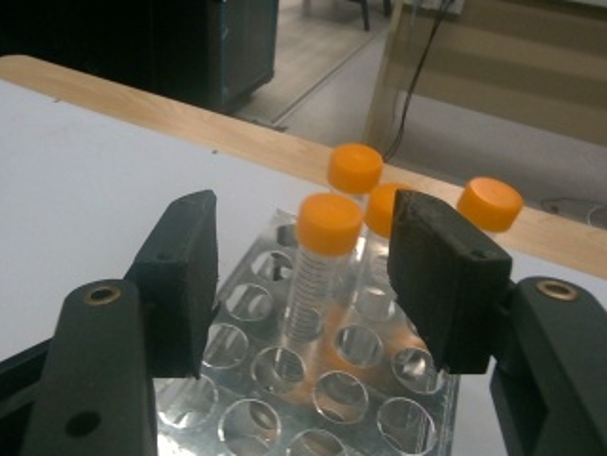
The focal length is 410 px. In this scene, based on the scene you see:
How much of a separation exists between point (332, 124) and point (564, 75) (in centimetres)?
96.0

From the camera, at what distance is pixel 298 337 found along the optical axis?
16.3 centimetres

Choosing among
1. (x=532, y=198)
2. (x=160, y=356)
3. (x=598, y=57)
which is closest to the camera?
(x=160, y=356)

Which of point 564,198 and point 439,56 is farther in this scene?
point 564,198

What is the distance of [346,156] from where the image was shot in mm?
161

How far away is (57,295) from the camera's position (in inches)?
9.66

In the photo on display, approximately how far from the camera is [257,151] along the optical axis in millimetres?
434

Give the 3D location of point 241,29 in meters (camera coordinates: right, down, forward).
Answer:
(-0.250, -0.798, 1.639)

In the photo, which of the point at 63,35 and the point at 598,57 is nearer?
the point at 598,57

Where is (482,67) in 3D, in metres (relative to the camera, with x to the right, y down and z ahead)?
(0.549, -0.494, 1.306)

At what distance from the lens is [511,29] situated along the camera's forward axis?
1222 mm

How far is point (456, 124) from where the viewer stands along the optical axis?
82.37 inches

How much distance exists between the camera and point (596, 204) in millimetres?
1702

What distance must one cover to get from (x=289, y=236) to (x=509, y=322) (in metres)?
0.14

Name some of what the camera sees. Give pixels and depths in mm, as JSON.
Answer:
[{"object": "rack", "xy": [319, 380], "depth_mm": 150}]

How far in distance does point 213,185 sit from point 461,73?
123.4 cm

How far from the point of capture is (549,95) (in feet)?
4.18

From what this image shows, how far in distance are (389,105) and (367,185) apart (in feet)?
4.86
